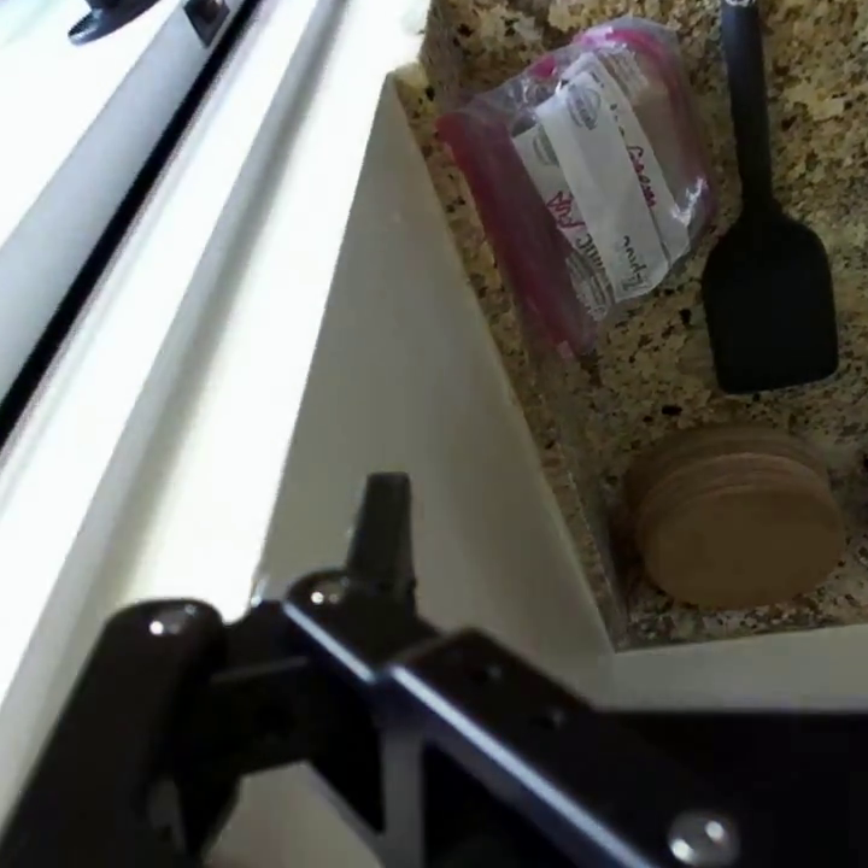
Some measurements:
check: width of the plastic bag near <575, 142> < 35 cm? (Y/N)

Y

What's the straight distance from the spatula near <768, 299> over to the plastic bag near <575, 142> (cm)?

24.0 cm

